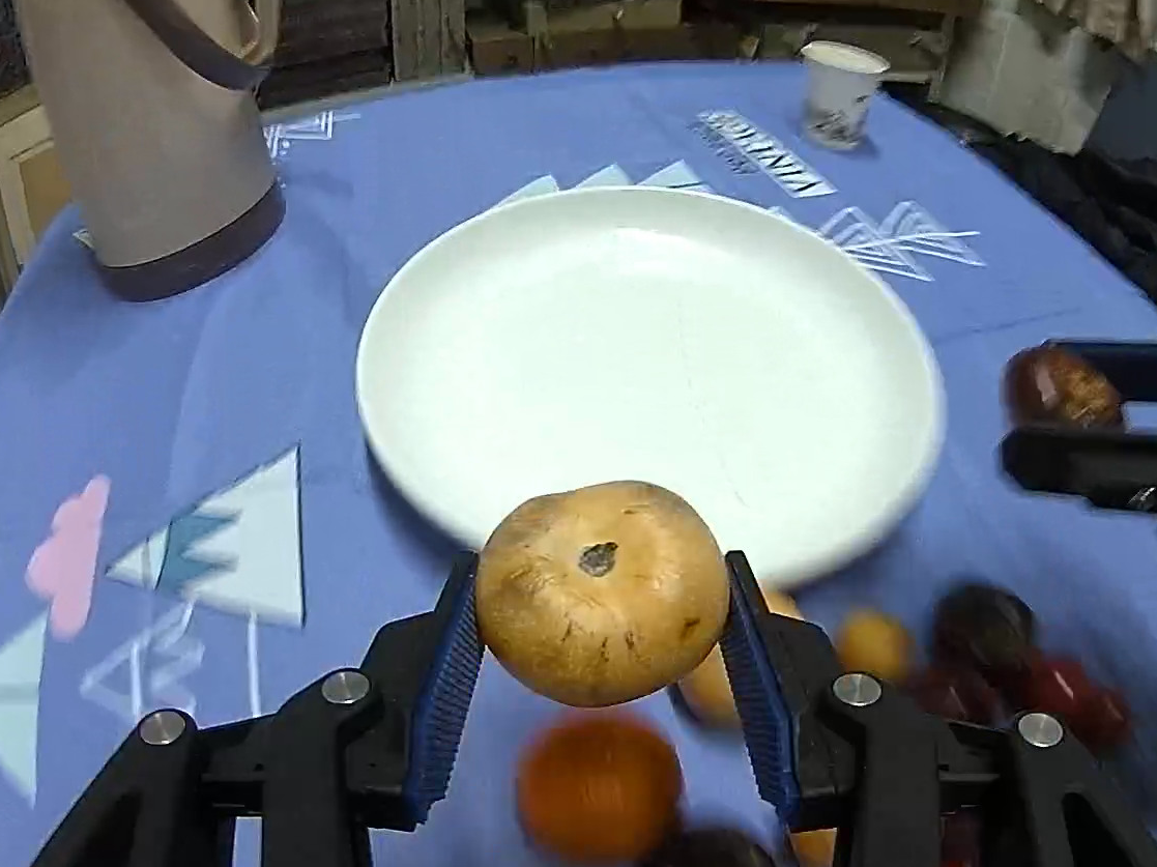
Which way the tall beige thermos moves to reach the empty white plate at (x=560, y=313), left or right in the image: right.
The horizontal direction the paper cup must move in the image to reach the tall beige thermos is left.
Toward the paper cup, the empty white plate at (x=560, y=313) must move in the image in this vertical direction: up.
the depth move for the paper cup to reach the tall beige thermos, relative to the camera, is closer
